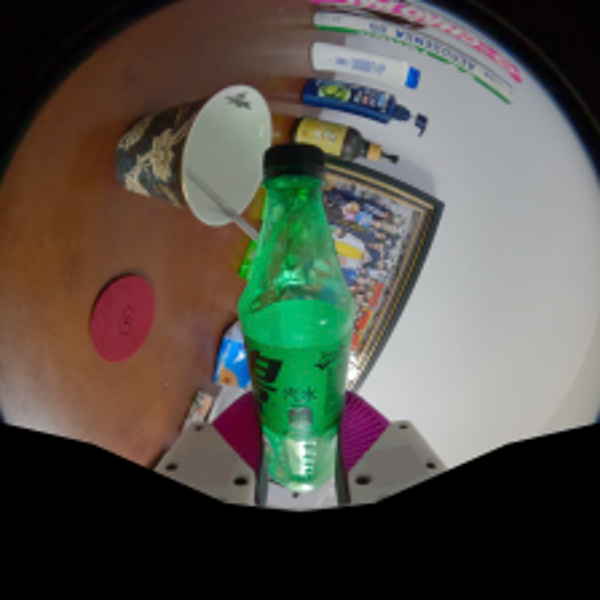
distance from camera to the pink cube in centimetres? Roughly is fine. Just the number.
not visible
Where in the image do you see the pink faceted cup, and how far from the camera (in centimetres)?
not in view
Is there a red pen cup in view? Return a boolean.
false
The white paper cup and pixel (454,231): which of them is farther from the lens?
pixel (454,231)
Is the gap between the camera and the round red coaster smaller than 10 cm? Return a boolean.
false
